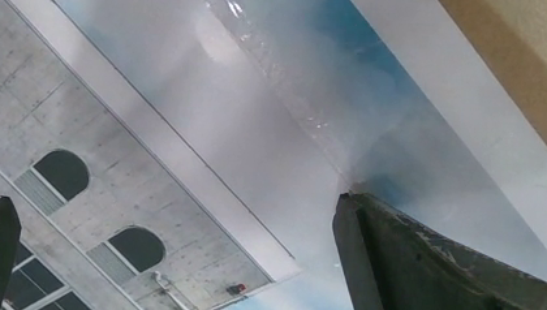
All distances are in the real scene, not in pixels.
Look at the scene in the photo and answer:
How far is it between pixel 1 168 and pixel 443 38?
14.0cm

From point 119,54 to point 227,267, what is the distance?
2.96 inches

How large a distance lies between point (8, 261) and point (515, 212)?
0.418ft

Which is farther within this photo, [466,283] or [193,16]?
[193,16]

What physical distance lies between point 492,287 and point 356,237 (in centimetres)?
5.3

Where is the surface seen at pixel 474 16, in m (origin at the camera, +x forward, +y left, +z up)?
(0.124, -0.043, 0.030)

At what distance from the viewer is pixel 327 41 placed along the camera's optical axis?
131 mm

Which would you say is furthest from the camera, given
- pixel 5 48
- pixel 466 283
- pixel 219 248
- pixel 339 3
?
pixel 219 248

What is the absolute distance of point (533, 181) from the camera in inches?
5.56

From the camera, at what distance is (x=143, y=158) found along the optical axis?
0.531 feet

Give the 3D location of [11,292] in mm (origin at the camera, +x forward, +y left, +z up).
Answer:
(213, 103, -54)

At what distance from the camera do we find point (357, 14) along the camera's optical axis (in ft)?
0.41

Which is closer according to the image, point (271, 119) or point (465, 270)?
point (465, 270)

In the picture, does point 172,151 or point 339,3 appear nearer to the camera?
point 339,3

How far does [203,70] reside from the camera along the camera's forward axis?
5.58 inches

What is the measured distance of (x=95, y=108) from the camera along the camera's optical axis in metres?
0.16

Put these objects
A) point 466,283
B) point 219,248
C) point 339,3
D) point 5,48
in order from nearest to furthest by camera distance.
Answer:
point 466,283, point 339,3, point 5,48, point 219,248

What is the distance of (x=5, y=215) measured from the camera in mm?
134

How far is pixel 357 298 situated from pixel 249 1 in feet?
0.27

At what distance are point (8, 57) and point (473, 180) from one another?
13.0cm

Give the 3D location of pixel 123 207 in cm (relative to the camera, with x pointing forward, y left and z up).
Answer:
(17.5, 4.8, -1.7)

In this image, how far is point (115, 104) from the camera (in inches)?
6.04

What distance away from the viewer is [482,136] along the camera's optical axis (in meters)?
0.14
